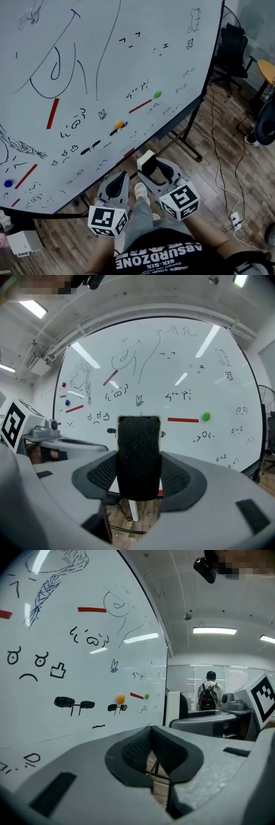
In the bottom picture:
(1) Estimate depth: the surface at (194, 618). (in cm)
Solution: 152.2
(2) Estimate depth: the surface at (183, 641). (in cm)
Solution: 254.9
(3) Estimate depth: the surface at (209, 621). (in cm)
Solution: 138.2
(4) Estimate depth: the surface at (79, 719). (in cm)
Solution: 14.3
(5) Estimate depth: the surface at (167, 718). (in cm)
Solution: 12.0
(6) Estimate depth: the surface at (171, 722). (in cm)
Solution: 11.4
